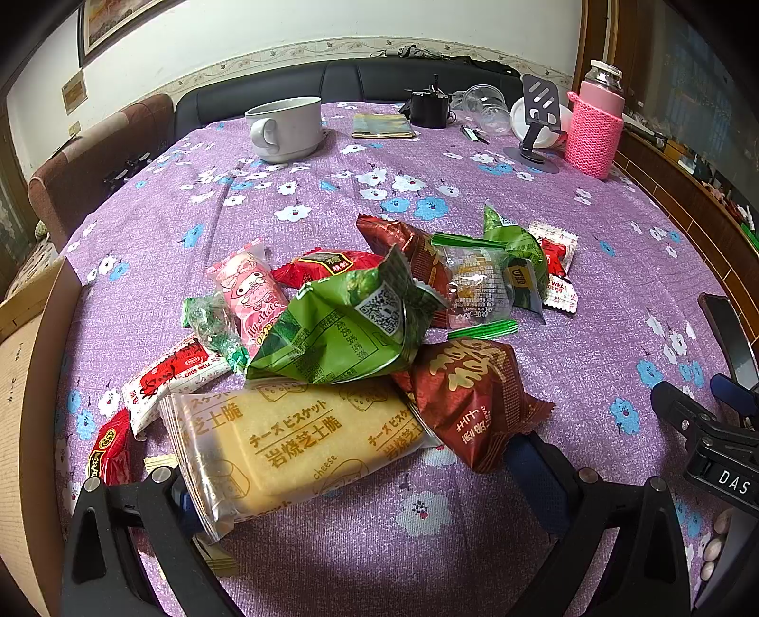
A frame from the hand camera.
If the camera were focused on the green packet at column 356, row 324, would switching to the mug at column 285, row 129 mean focusing nearer?
(a) no (b) yes
a
If the two objects were actually the same size, which would look smaller in the image, the green packet at column 356, row 324 or the mug?
(a) the mug (b) the green packet
a
After applying np.flipud to the image, which would appear lower, the green packet at column 356, row 324 or the mug?
(a) the green packet (b) the mug
b
